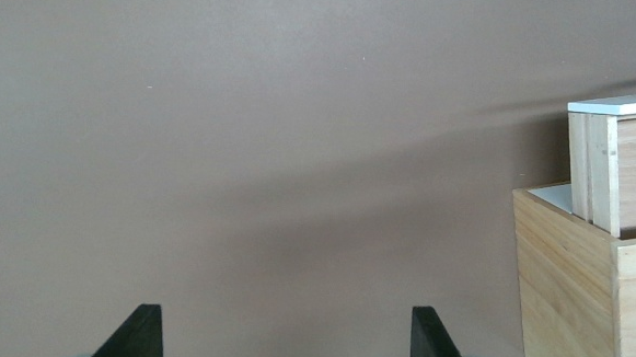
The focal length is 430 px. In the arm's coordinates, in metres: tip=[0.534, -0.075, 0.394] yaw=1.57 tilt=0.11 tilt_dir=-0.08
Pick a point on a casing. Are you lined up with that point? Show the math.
Casing: pixel (575, 294)
Where the gripper would land: (310, 141)
Error right in the picture ≈ 0.284 m
Error up in the picture ≈ -0.148 m
Picture right, in the arm's axes = (cos(yaw), sin(yaw)) = (cos(1.57), sin(1.57)) = (0.001, 1.000)
Picture up, in the arm's axes = (-sin(yaw), cos(yaw)) = (-1.000, 0.001)
Move = error right × picture right + error up × picture up = 0.284 × (0.001, 1.000) + (-0.148) × (-1.000, 0.001) = (0.148, 0.284) m
New position = tip + move = (0.534, -0.075) + (0.148, 0.284) = (0.682, 0.209) m
Distance to move = √(0.148² + 0.284²) = 0.320 m
Lined up (within 0.02 m)? 0.320 ≥ 0.02, so no
